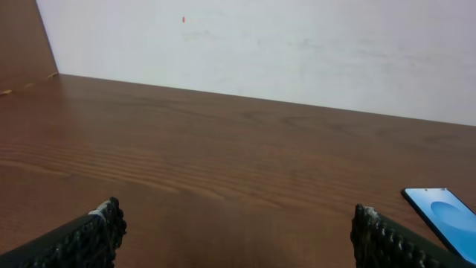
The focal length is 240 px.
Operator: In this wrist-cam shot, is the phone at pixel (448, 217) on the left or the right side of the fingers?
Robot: The phone at pixel (448, 217)? right.
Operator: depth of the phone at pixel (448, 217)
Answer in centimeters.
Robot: Roughly 31.9cm from the viewpoint.
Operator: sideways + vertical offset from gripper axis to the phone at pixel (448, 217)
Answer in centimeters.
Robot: The gripper should go 27.9cm right and 16.8cm down.
